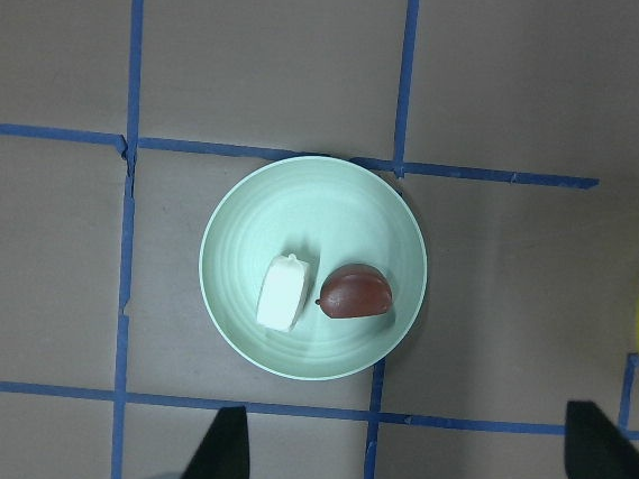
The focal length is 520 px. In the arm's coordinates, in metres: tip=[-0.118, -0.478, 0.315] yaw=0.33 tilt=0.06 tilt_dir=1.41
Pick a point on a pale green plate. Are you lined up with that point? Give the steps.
Pale green plate: at (322, 209)
Spot straight below the gripper: (370, 280)
Offset right in the picture ≈ -0.040 m
Offset up in the picture ≈ 0.061 m
Picture right, in the arm's axes = (cos(yaw), sin(yaw)) = (cos(0.33), sin(0.33)) = (0.946, 0.324)
Picture up, in the arm's axes = (-sin(yaw), cos(yaw)) = (-0.324, 0.946)
Move = offset right * picture right + offset up * picture up = -0.040 * (0.946, 0.324) + 0.061 * (-0.324, 0.946) = (-0.058, 0.045) m
Target = tip + move = (-0.118, -0.478) + (-0.058, 0.045) = (-0.176, -0.433) m
Length of the move = sqrt((-0.058)^2 + 0.045^2) = 0.073 m
Lined up (within 0.02 m)? 0.073 >= 0.02, so no
